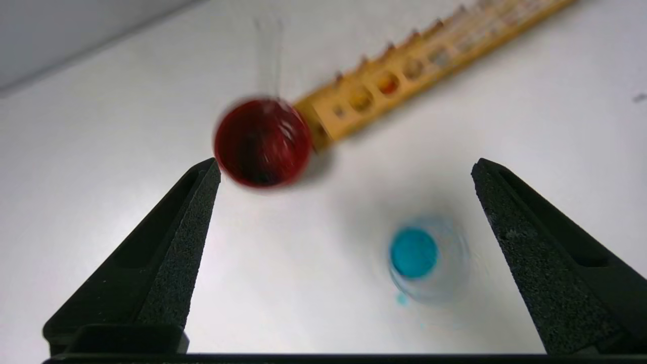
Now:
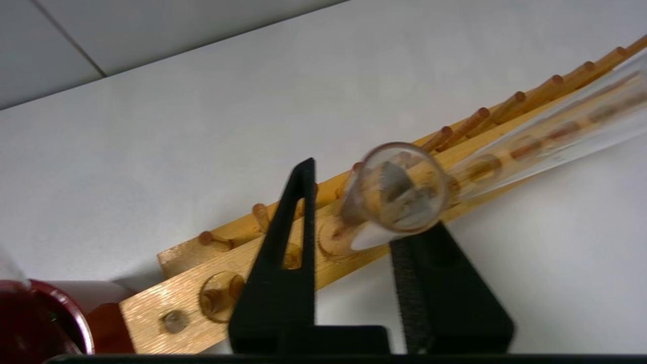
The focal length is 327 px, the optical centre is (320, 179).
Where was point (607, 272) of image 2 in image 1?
[554, 102]
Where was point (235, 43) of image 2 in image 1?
out of view
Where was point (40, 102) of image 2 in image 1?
[182, 14]
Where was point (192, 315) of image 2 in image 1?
[347, 108]
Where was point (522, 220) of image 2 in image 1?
[504, 73]
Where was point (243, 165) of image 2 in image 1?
[327, 48]
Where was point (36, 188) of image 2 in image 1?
[198, 73]
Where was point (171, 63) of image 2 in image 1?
out of view
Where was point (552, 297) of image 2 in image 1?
[521, 118]
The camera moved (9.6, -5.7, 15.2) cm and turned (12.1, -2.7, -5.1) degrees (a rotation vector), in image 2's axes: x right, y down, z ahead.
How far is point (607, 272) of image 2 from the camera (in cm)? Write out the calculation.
Match in image 1: (554, 102)
Lens distortion: small
With the camera's turn undone = (554, 102) rotated by (-12.1, 2.7, 5.1) degrees = (576, 193)
Disparity in y = 193 − 272 = -79 px
Pixels from centre = 193 − 179 = 14 px
Depth = (focal length × move down − pixels from centre × move ahead) / disparity = (327 × (-5.7) − 14 × 15.2) / (-79) = (-1863.9 − 212.8) / (-79) = -2076.7 / (-79) = 26.3 cm
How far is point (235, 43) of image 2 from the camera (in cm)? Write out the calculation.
Match in image 1: out of view, so can't triangulate
Depth ≈ 28.2 cm
